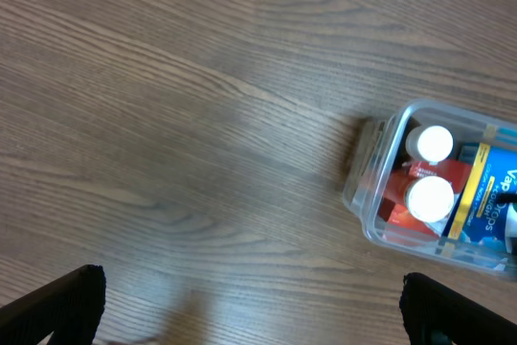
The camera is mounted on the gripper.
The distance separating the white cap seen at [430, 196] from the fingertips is 18.7 cm.
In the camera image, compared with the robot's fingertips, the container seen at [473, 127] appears higher.
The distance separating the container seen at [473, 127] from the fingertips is 28.4 cm.
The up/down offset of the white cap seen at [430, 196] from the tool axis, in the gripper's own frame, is 4.3 cm down.
